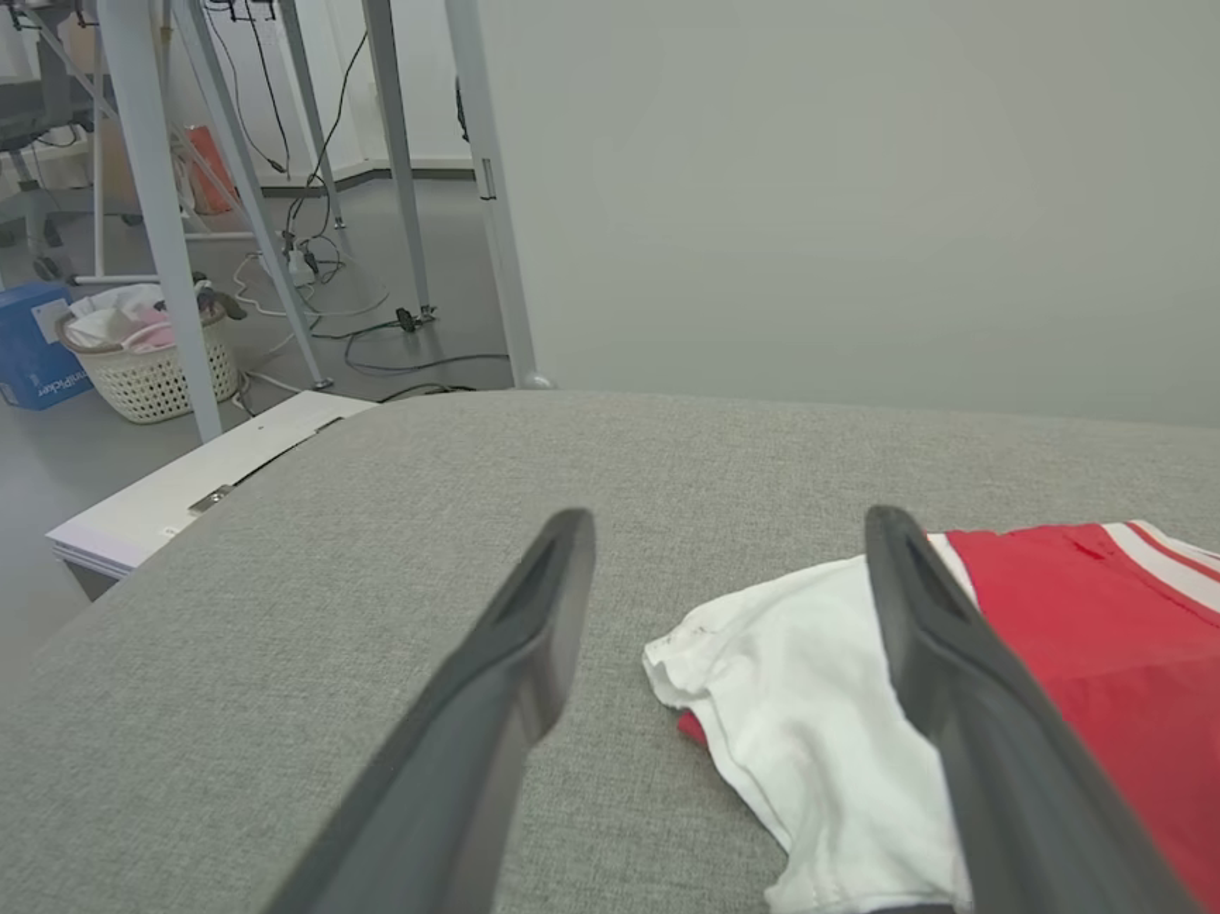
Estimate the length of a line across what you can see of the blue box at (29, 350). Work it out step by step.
True size ~ 21.7 cm
Opposite edges: (9, 288), (48, 406)
Size in the image = sqrt((48 - 9)**2 + (406 - 288)**2) = 124 px
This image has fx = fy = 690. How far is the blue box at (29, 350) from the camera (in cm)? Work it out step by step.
Depth = focal length * true size / size in the image = 690 * 21.7 / 124 = 120.8 cm
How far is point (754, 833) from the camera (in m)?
0.194
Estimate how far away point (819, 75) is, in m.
0.516
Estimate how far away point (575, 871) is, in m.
0.188
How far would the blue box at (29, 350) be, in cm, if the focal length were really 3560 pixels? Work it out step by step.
Depth = focal length * true size / size in the image = 3560 * 21.7 / 124 = 623.0 cm
